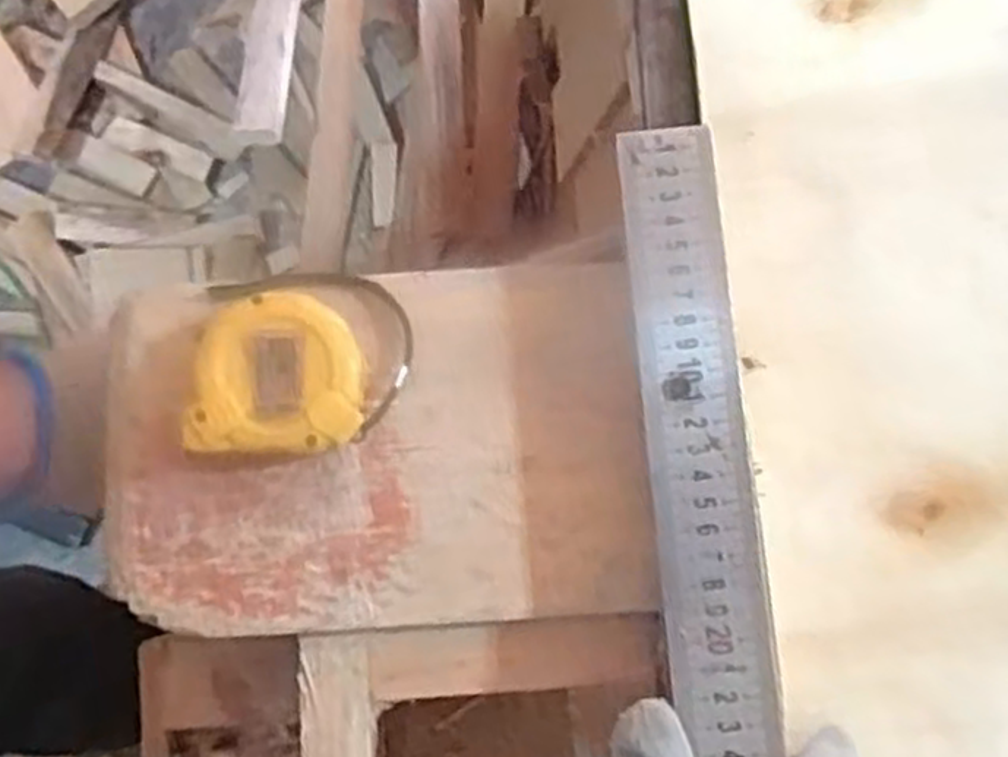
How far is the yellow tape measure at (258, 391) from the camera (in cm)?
43.5
